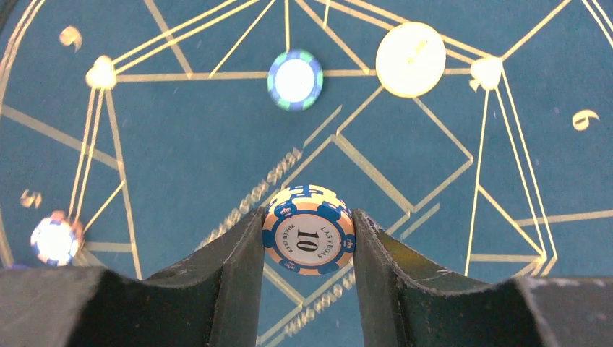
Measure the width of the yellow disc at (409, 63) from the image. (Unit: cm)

~4.8 centimetres

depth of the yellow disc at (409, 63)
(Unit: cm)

~22.2 centimetres

